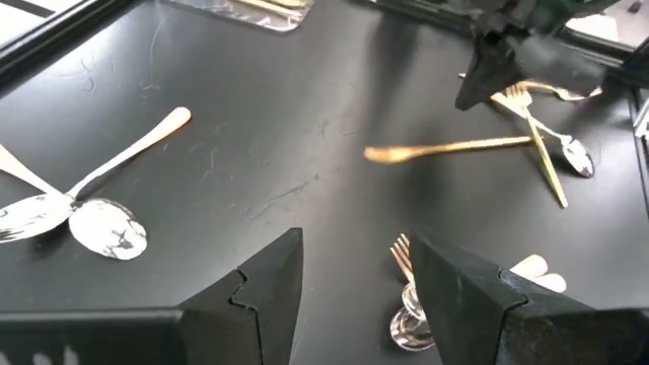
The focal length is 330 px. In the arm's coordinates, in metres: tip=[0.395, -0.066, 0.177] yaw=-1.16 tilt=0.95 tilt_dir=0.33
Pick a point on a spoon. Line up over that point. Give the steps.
Spoon: pixel (37, 214)
Spot straight below the gripper: (313, 338)
Offset right in the image ≈ -0.234 m
Offset up in the image ≈ 0.084 m
Image right, in the arm's axes = (cos(yaw), sin(yaw)) = (cos(-1.16), sin(-1.16)) = (0.399, -0.917)
Image up, in the arm's axes = (-sin(yaw), cos(yaw)) = (0.917, 0.399)
Move = offset right · image right + offset up · image up = -0.234 · (0.399, -0.917) + 0.084 · (0.917, 0.399) = (-0.016, 0.248) m
Target = tip + move = (0.395, -0.066) + (-0.016, 0.248) = (0.379, 0.182) m
Distance to move = √((-0.016)² + 0.248²) = 0.249 m
Lined up before the move (within 0.02 m)? 0.249 ≥ 0.02, so no
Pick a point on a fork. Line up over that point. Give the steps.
Fork: pixel (521, 99)
Spot straight below the gripper: (313, 338)
Offset right in the image ≈ 0.268 m
Offset up in the image ≈ 0.294 m
Image right, in the arm's axes = (cos(yaw), sin(yaw)) = (cos(-1.16), sin(-1.16)) = (0.399, -0.917)
Image up, in the arm's axes = (-sin(yaw), cos(yaw)) = (0.917, 0.399)
Move = offset right · image right + offset up · image up = 0.268 · (0.399, -0.917) + 0.294 · (0.917, 0.399) = (0.377, -0.128) m
Target = tip + move = (0.395, -0.066) + (0.377, -0.128) = (0.772, -0.194) m
Distance to move = √(0.377² + (-0.128)²) = 0.398 m
Lined up before the move (within 0.02 m)? 0.398 ≥ 0.02, so no
